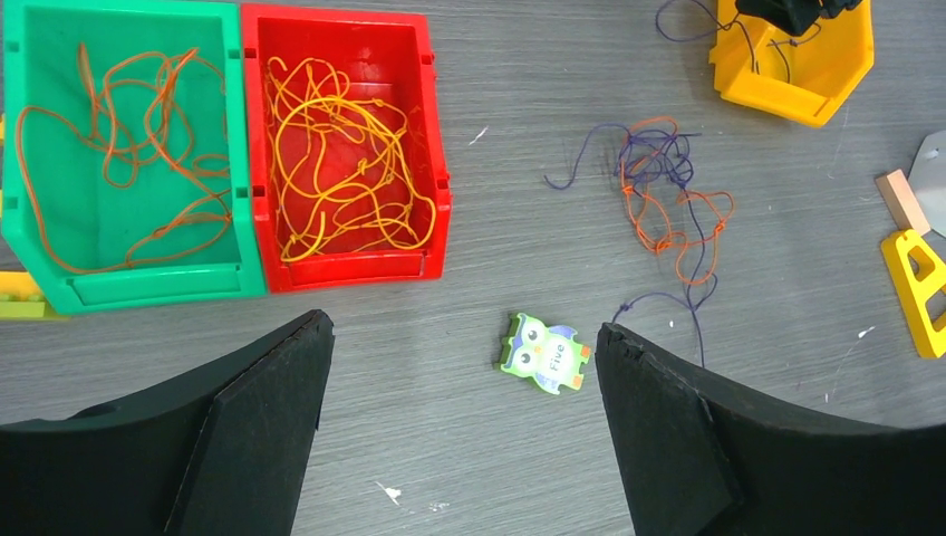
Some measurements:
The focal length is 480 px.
Please report the left/right offset of the green owl toy at pixel (543, 354) from the gripper. Measure in mm. -> Right: 59 millimetres
the depth at the green owl toy at pixel (543, 354) (mm)? -> 380 millimetres
